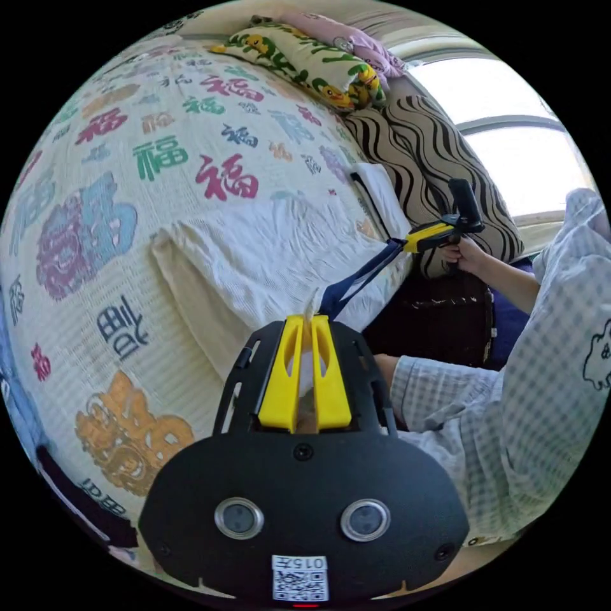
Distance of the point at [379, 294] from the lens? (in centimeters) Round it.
The camera is 40 centimeters from the point at [379, 294].
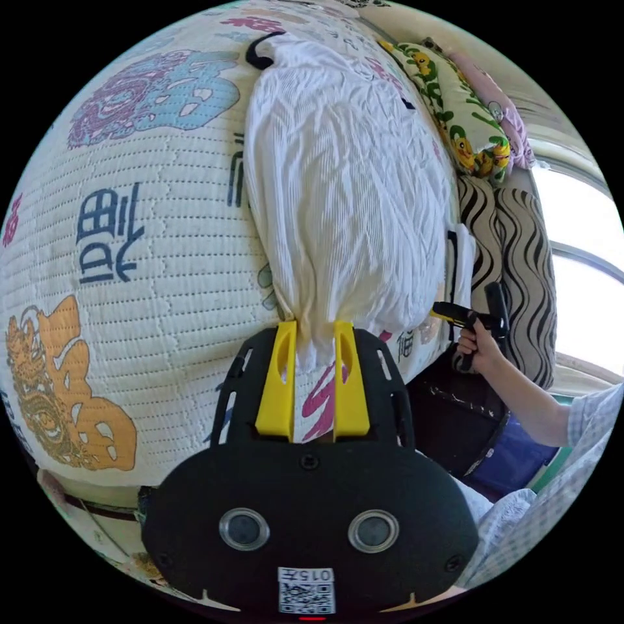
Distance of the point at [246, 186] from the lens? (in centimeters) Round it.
The camera is 10 centimeters from the point at [246, 186].
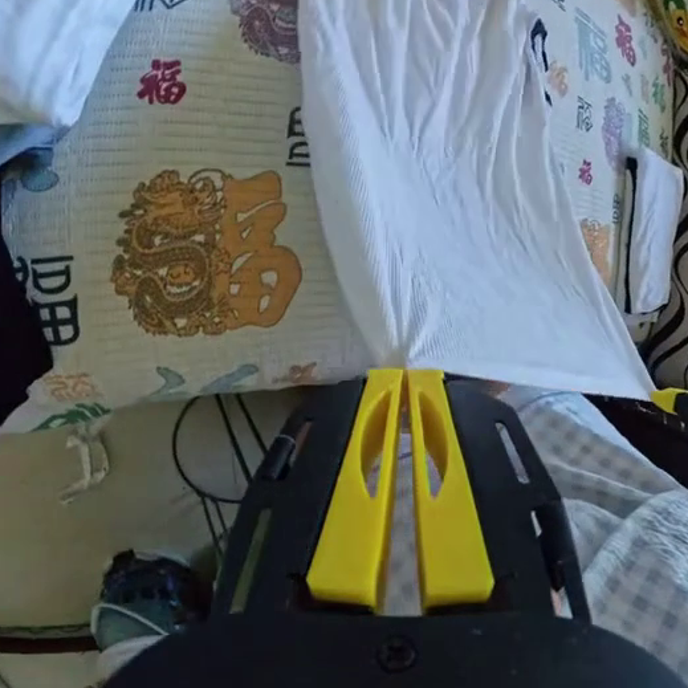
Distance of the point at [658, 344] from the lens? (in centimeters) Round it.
The camera is 72 centimeters from the point at [658, 344].
